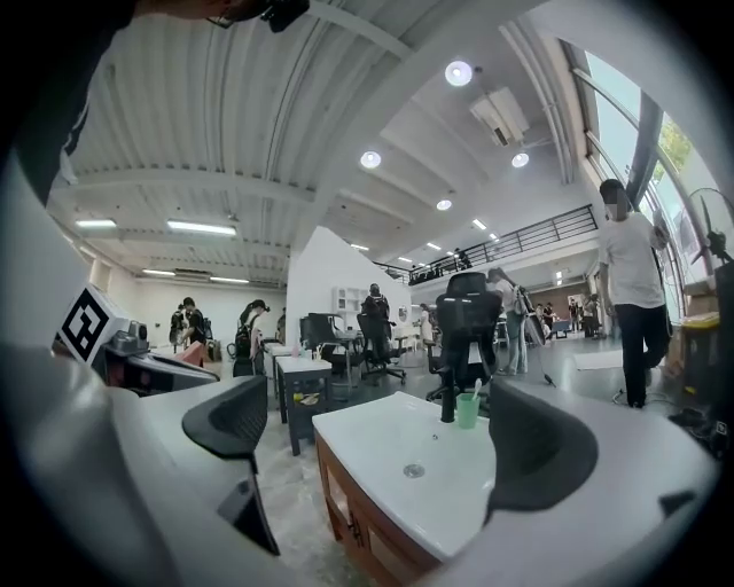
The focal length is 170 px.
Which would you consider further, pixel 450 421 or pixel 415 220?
pixel 415 220

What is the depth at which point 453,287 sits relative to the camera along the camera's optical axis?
1278 millimetres

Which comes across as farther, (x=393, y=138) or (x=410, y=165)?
(x=410, y=165)

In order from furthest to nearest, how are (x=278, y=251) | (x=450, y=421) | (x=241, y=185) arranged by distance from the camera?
(x=278, y=251) > (x=241, y=185) > (x=450, y=421)

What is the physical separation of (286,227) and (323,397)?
299.4cm

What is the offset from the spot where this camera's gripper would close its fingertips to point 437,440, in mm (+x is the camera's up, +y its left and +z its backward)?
(-357, -194, -289)

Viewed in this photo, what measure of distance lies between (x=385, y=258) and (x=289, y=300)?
6.434 m

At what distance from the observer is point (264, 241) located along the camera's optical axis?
3401 millimetres

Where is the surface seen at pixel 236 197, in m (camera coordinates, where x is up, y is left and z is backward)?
(1.360, 1.841, -1.830)

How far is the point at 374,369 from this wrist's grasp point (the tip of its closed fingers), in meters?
3.026

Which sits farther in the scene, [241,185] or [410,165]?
[410,165]

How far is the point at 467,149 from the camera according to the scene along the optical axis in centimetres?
415.2

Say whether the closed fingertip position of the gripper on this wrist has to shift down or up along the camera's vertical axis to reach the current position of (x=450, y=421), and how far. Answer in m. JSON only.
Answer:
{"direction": "down", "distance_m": 0.357}

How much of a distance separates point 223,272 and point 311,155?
15.622ft

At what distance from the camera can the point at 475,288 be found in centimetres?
120.4

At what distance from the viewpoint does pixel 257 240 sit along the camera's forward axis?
10.867ft

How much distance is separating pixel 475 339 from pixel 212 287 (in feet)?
22.832

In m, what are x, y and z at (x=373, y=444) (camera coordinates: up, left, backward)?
(-0.420, -0.004, -0.410)

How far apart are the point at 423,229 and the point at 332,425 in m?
8.507

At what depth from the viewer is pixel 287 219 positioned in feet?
9.147

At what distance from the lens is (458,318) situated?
1.241 meters

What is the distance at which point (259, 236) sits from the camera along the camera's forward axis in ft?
10.510

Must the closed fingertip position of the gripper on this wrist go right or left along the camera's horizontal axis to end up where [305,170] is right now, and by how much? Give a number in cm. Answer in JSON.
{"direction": "left", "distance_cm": 81.9}

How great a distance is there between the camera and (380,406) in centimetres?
65.2

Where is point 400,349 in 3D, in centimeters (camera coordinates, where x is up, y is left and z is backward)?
(-76.6, -42.7, -249.0)

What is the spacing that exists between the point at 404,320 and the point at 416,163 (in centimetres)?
554.4

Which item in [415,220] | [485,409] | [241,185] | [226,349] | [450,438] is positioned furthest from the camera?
[415,220]
